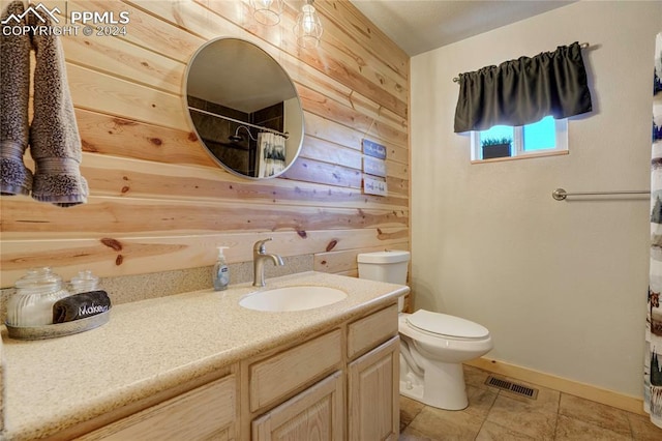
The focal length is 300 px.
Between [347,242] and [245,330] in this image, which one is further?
[347,242]

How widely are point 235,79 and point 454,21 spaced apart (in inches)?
65.8

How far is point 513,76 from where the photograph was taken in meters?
2.09

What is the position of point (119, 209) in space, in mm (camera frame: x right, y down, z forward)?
(-695, -36, 991)

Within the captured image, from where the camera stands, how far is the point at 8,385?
0.53 metres

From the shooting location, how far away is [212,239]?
123cm

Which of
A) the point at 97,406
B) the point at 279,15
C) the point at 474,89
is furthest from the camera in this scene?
the point at 474,89

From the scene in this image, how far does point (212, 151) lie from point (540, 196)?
6.76ft

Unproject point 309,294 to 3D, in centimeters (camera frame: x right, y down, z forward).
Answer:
(-9, 33, 135)

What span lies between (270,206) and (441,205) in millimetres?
1527

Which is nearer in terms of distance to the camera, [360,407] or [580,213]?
[360,407]

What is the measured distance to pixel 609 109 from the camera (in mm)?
1829

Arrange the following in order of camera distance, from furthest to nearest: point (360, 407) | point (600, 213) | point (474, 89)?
point (474, 89), point (600, 213), point (360, 407)

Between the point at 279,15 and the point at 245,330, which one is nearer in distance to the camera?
the point at 245,330

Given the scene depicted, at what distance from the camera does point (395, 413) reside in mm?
1349

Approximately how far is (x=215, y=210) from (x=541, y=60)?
2265 millimetres

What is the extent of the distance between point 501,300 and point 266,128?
6.45 feet

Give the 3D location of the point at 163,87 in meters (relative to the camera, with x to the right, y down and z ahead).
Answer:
(-0.61, -0.48, 1.10)

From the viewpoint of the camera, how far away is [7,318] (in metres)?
0.74

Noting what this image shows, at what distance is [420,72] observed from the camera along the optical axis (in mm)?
2539

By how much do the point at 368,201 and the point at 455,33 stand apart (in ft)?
4.66

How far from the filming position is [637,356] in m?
1.74

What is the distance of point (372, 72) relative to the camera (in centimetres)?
218
